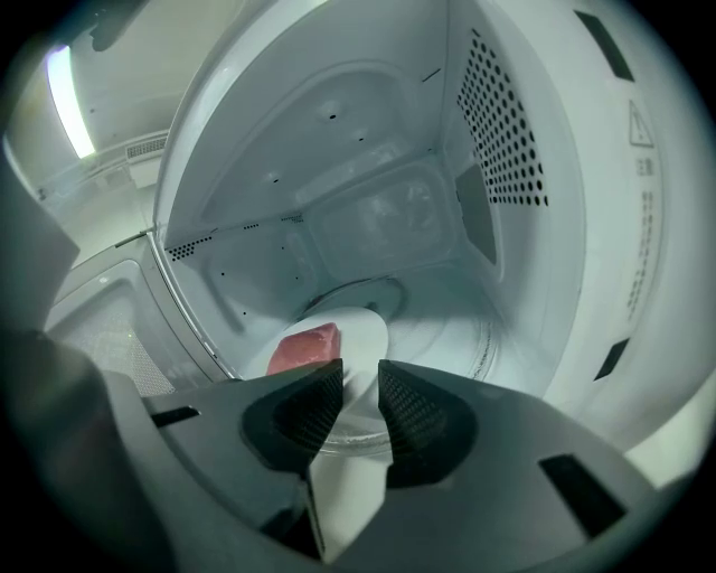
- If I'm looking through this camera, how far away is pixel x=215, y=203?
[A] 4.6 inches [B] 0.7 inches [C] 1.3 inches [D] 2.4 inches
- A
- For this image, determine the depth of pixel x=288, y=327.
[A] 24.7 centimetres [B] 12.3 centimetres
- A
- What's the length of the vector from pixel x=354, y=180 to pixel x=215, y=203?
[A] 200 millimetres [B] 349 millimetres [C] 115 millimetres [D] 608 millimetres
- A
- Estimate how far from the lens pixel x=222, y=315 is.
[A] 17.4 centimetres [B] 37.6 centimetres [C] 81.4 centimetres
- A
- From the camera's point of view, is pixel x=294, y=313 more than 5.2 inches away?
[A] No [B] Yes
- B
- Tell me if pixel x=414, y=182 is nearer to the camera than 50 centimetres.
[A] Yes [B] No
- A
